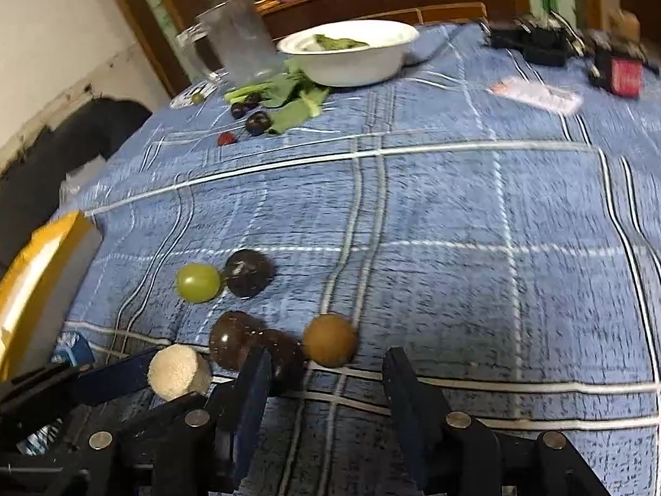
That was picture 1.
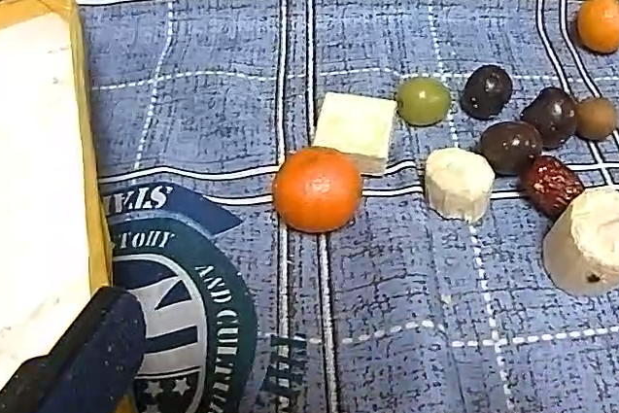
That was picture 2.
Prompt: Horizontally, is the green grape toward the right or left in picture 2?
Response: Right

